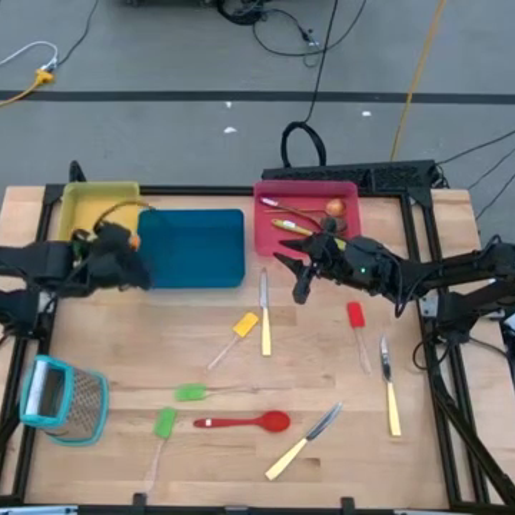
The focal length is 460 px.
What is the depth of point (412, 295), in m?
0.828
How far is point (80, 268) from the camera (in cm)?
75.2
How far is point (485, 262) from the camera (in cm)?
71.5
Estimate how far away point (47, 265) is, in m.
0.715
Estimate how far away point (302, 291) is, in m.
0.855
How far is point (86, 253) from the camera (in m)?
0.758
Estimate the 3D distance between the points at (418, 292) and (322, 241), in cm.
19.4
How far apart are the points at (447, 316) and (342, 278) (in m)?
0.223
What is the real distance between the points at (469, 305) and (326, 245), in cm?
29.8
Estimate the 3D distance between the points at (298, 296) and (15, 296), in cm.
55.6
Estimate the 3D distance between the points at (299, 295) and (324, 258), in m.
0.085
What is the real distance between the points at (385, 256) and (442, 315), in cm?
23.3
